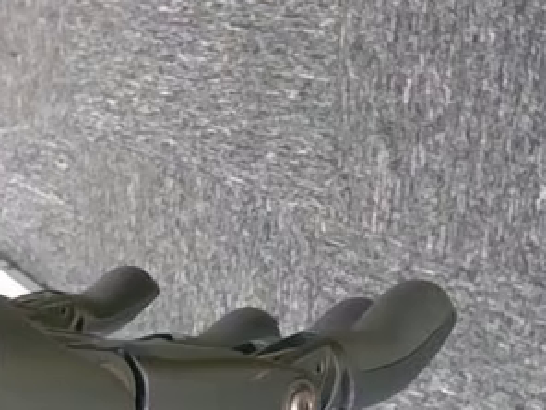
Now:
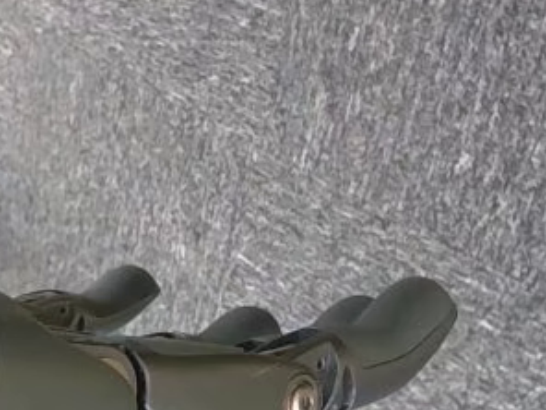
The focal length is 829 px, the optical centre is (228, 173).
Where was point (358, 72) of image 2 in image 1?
[418, 124]
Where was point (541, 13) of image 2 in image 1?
out of view
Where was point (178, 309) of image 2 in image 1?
hidden
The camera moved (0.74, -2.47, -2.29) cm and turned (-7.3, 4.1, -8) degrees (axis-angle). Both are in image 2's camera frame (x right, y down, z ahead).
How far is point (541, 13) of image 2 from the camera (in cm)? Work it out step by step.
In image 1: out of view, so can't triangulate
Estimated depth ≈ 60.8 cm
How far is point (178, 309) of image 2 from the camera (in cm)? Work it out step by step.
In image 1: hidden, so can't triangulate
Estimated depth ≈ 92.5 cm
